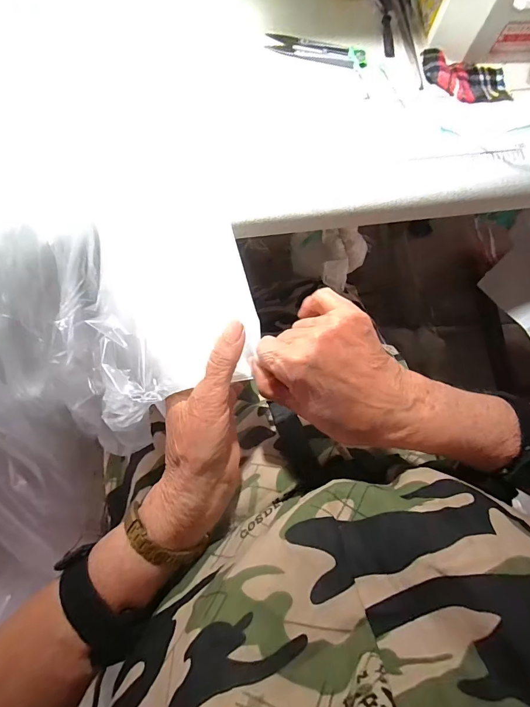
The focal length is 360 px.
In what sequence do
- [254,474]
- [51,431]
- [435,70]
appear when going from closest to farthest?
[254,474] → [435,70] → [51,431]

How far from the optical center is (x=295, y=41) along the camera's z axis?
354 mm

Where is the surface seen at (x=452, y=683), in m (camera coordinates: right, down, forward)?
(0.076, 0.134, 0.148)

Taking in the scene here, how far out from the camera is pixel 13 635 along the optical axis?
22.0cm

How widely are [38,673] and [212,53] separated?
0.503 meters

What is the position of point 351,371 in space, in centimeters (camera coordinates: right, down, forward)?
(5.5, 1.1, 22.8)

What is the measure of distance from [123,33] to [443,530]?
0.464 metres

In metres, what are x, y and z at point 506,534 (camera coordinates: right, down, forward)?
(0.128, 0.096, 0.192)

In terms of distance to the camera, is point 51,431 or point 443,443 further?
point 51,431

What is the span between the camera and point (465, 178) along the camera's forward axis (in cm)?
33.3

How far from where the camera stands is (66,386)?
0.910 feet

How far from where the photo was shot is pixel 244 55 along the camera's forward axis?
0.354 m

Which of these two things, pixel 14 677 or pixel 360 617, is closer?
pixel 360 617

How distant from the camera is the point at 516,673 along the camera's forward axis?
0.146 m

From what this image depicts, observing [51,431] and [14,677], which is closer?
[14,677]

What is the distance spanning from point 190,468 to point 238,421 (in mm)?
136

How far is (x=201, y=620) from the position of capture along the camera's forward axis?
191 mm

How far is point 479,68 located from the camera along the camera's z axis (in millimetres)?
352

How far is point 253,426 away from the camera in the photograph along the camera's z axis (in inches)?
13.82

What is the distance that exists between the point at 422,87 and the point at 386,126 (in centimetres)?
5.2

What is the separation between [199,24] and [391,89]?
19.7cm

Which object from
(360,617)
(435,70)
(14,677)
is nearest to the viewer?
(360,617)

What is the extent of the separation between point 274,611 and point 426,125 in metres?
0.408
